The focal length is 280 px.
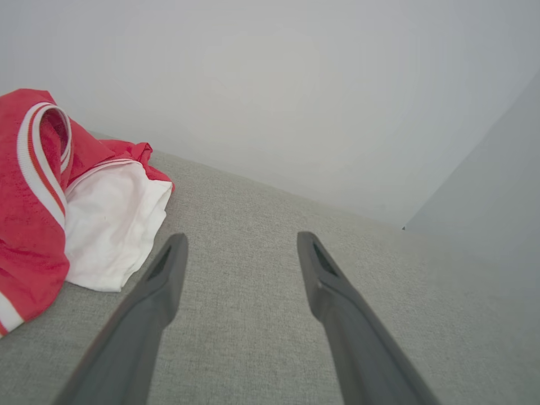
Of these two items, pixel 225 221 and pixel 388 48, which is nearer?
pixel 225 221

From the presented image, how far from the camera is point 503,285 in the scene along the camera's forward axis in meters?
0.415

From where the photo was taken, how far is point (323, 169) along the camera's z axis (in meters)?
0.606

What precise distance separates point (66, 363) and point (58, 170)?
0.124 m

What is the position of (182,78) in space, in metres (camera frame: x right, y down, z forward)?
(-0.155, -0.221, 0.473)

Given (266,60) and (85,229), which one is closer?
(85,229)

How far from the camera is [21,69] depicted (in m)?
0.420

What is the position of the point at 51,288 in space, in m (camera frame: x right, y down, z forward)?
(-0.146, 0.058, 0.171)

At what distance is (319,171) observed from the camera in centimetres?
60.7

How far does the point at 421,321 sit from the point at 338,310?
27.5 cm

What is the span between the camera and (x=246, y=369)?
197mm

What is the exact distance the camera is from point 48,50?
0.412 meters

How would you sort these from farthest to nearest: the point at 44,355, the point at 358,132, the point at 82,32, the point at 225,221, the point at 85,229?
1. the point at 358,132
2. the point at 82,32
3. the point at 225,221
4. the point at 85,229
5. the point at 44,355

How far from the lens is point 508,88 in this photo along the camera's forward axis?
0.542 metres

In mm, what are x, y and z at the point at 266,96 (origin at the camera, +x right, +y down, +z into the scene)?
(-6, -196, 505)

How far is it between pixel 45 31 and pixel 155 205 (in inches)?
16.36

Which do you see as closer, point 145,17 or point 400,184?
point 145,17

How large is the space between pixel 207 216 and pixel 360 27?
1.337 ft

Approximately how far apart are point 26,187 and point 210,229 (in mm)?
163

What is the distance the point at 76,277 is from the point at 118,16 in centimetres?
42.5

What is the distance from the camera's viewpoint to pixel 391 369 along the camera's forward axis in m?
0.057

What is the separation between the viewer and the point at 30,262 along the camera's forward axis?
16.5 centimetres

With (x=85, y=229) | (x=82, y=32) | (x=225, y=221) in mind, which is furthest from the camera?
(x=82, y=32)
